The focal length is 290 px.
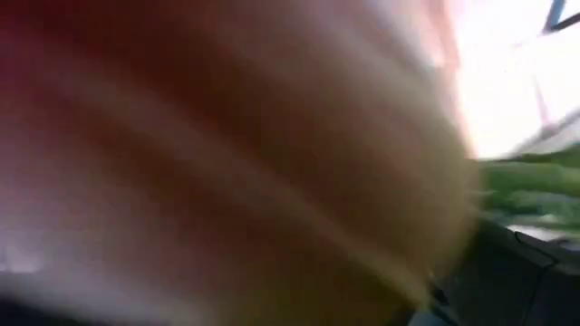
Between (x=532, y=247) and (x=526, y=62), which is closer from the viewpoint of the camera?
(x=532, y=247)

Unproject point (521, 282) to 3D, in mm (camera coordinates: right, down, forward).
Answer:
(50, 26, 63)

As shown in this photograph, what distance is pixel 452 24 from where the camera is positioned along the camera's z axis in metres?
0.30

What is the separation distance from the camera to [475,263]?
7.6 cm

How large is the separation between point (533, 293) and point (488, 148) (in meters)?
0.29

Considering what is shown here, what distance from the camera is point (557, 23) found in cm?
30.1

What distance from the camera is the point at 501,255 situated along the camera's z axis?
0.07 metres

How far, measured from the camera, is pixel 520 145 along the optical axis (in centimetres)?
30.5

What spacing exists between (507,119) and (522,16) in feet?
0.35

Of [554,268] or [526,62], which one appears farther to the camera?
[526,62]

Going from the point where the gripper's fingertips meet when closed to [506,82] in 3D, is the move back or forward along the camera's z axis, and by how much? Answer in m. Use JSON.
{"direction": "forward", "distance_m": 0.194}

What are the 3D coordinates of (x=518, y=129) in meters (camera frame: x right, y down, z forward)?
(0.241, -0.031, 0.305)

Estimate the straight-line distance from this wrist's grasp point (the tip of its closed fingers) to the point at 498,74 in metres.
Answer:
0.30

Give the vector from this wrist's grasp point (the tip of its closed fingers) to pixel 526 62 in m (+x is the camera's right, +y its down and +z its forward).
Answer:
(0.237, -0.120, 0.193)

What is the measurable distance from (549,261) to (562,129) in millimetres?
343

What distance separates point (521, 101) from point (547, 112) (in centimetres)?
3.0

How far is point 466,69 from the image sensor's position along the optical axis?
302 millimetres

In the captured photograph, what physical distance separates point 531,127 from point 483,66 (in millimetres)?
81

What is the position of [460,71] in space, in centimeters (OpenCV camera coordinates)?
(17.8, -9.1, 30.2)

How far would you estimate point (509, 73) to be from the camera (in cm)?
30.3

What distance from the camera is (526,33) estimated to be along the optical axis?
0.989ft

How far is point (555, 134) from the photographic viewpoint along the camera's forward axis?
0.30 m
